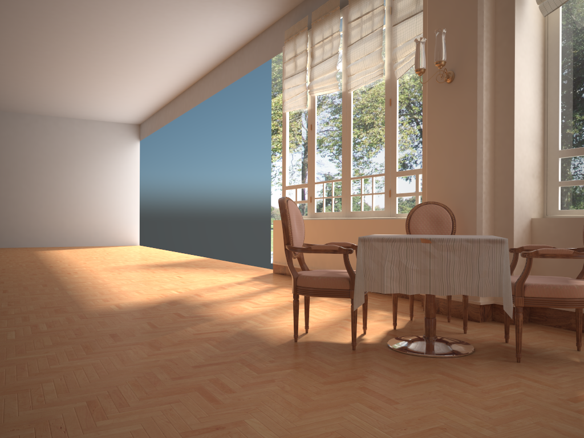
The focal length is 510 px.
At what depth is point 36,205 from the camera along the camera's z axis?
601 inches

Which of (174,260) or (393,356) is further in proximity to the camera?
(174,260)

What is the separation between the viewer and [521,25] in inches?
150

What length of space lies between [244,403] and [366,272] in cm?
105

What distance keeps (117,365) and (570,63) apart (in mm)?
3735

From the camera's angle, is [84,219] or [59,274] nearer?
[59,274]

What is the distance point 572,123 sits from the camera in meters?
3.75

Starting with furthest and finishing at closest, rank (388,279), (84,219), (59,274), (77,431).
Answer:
(84,219), (59,274), (388,279), (77,431)

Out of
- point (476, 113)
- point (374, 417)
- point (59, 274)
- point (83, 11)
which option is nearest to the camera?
point (374, 417)

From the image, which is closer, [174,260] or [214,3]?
[214,3]

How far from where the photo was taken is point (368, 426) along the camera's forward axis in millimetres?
1872

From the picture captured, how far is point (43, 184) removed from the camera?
15.3m

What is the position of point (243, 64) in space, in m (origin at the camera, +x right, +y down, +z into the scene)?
(-0.88, -2.94, 9.27)

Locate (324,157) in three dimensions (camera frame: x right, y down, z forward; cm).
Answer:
(43, -89, 671)

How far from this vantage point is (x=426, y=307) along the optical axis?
3.08 metres

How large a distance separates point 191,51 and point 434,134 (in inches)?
260

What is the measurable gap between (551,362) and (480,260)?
2.34 ft

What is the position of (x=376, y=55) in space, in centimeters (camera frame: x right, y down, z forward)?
(94, -189, 564)

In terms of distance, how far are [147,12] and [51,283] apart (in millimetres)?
4354

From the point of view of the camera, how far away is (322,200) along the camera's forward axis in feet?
22.2

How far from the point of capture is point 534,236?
3847mm

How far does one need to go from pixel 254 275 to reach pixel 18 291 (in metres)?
3.00

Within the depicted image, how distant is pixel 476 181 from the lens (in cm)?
389
